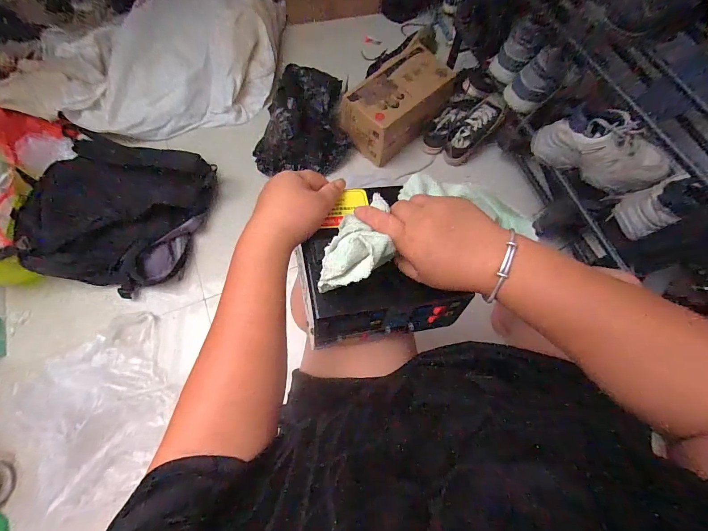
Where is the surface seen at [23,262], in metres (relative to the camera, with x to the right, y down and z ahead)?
(-0.832, -0.008, 0.837)

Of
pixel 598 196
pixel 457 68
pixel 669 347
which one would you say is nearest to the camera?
pixel 669 347

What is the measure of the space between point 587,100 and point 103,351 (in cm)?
124.9

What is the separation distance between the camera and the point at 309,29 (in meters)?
1.145

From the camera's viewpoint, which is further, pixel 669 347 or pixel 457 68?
pixel 457 68

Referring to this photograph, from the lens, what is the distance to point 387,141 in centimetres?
97.3

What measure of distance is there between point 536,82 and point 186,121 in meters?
0.980

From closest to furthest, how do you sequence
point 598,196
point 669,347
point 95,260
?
1. point 669,347
2. point 598,196
3. point 95,260

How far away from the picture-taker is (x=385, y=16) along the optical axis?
3.890 feet

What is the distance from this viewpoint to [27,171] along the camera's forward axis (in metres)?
0.891

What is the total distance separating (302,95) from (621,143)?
80.0 cm

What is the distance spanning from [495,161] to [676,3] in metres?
0.479

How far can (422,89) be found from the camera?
0.919 metres

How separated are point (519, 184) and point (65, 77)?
4.722ft

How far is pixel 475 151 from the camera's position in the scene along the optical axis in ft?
3.322

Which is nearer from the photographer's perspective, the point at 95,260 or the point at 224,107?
the point at 95,260

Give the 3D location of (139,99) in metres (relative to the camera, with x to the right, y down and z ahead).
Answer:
(-0.666, -0.513, 1.029)

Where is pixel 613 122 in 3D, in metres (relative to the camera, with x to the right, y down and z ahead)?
(0.503, -0.277, 0.642)

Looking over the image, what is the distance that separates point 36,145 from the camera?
0.967 m

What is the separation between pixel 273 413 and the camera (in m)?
0.275

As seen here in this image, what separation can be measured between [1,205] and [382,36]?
125.2cm

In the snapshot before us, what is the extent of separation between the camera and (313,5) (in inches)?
44.64
